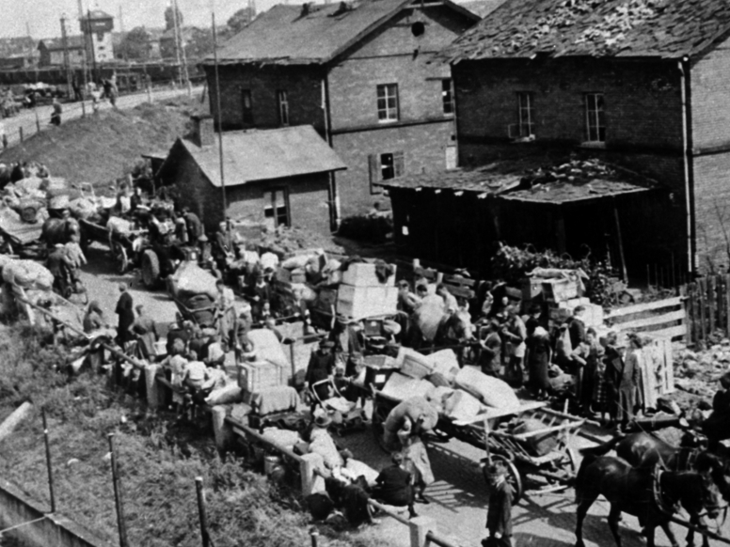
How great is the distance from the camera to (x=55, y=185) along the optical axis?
37342 millimetres

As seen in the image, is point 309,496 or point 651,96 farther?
point 651,96

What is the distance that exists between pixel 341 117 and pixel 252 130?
11.5 ft

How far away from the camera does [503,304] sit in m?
25.3

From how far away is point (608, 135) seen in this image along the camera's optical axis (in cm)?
3048

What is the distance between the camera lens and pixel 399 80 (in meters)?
42.2

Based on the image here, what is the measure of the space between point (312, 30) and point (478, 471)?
2982 cm

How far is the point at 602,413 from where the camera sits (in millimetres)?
19176

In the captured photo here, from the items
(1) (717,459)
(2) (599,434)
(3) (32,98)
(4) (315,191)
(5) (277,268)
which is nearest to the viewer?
(1) (717,459)

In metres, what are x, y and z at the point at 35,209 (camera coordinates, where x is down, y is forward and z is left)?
(-1.79, 32.27, 9.15)

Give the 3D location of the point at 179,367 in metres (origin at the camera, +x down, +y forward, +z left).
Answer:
(1.64, 20.41, 3.25)

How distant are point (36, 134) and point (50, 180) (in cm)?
1578

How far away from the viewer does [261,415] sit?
1841cm

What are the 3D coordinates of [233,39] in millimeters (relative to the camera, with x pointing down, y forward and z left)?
(-10023, 49445, 5604)

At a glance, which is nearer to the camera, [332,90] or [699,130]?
[699,130]

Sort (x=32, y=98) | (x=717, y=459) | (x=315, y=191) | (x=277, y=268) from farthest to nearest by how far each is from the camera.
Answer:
(x=32, y=98)
(x=315, y=191)
(x=277, y=268)
(x=717, y=459)

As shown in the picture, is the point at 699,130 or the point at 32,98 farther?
the point at 32,98

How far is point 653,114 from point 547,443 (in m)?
14.9

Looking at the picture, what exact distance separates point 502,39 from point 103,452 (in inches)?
745

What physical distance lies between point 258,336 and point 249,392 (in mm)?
1769

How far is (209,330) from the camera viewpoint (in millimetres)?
23276

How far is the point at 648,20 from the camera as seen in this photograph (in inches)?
1186

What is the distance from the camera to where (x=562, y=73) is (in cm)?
3171
